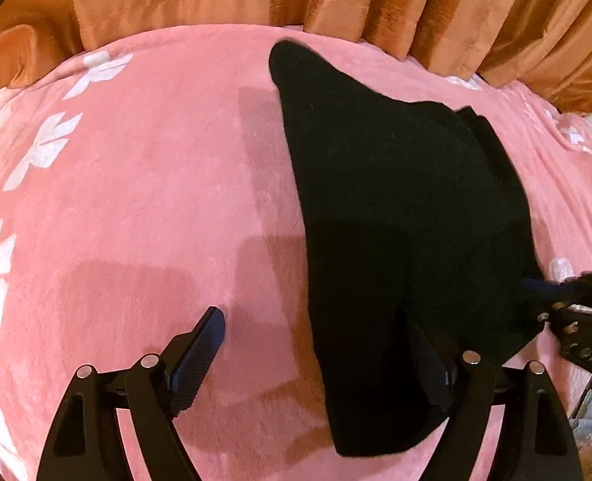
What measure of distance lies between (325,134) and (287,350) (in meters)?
0.116

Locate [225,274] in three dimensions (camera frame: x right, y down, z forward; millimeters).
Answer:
(-36, 17, 128)

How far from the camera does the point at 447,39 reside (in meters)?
0.252

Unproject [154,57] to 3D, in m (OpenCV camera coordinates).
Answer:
(-0.186, -0.235, 0.232)

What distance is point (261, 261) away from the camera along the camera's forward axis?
13.3 cm

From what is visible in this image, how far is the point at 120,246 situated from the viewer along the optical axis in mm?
124

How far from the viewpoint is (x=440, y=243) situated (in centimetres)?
13.8

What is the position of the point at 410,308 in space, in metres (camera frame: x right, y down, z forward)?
(0.061, 0.037, 0.125)

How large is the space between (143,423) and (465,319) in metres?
0.166

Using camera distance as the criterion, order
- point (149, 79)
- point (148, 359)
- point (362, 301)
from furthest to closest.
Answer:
point (149, 79)
point (362, 301)
point (148, 359)

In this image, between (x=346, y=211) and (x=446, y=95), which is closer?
(x=346, y=211)

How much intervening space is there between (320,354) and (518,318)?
151 millimetres

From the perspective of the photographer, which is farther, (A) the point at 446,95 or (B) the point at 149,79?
(A) the point at 446,95

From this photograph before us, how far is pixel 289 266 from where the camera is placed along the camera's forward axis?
13.4 centimetres

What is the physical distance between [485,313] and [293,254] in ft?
0.431

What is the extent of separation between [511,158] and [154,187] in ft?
1.210

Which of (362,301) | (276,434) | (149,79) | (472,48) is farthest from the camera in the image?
(472,48)

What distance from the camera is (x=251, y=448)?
0.089 m

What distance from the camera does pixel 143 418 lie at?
4.7 cm

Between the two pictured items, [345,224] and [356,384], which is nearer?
[356,384]

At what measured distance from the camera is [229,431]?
9.2 centimetres

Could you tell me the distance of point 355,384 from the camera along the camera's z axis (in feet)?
0.357

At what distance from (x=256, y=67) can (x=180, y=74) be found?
8.2cm
